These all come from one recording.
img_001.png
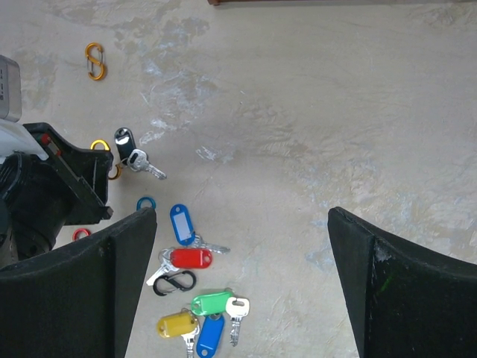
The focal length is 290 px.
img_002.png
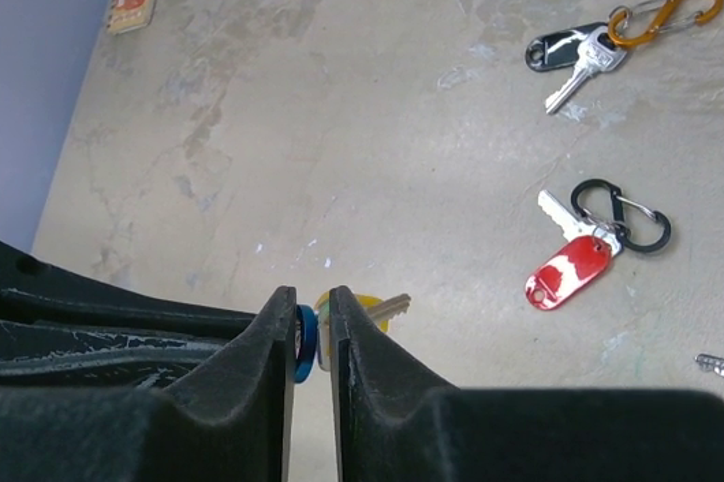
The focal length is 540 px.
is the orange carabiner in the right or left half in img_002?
right
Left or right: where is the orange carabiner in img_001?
left
